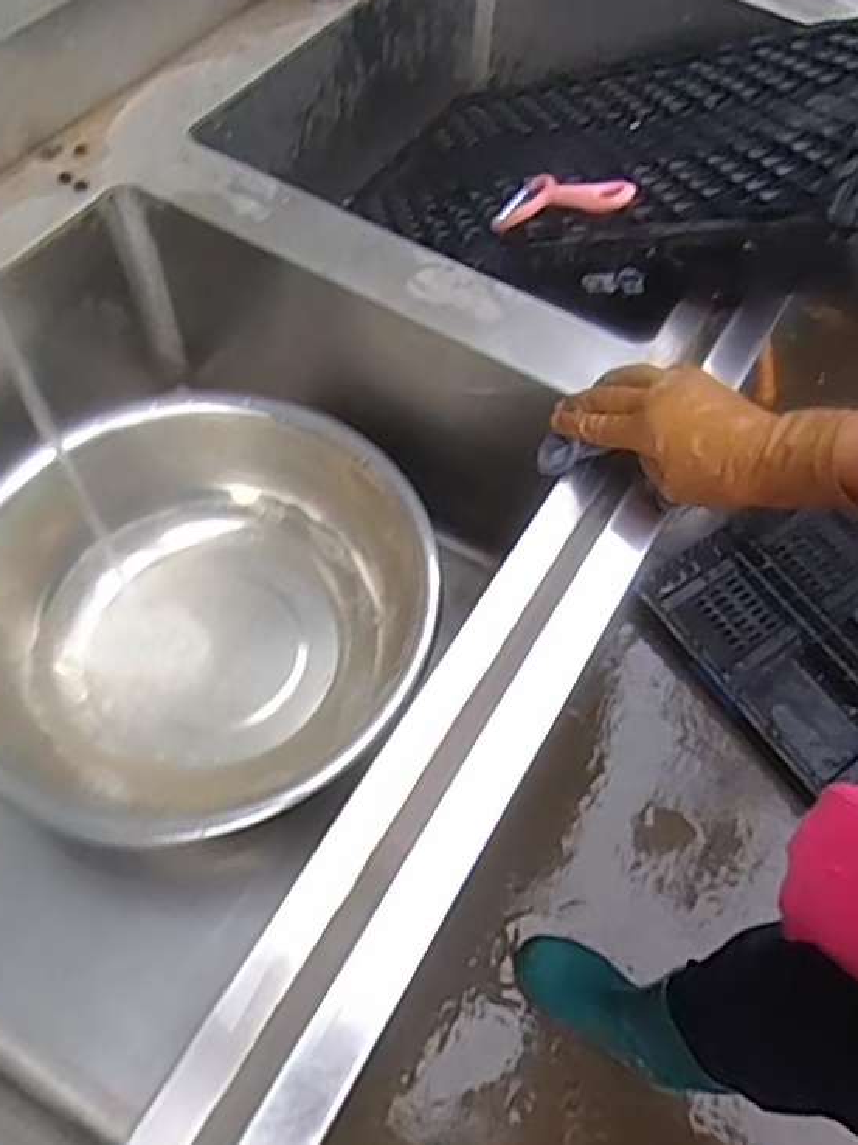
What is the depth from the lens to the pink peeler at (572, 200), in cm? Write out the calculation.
Edge pixels: (492, 220), (636, 192)
Physical span parallel to the image plane ≈ 12.4 cm
Span in pixels = √((636 − 492)² + (220 − 192)²) = 147 px
Focal length ≈ 950 px
Depth = focal length × physical span ÷ span in pixels = 950 × 12.4 ÷ 147 = 80.1 cm
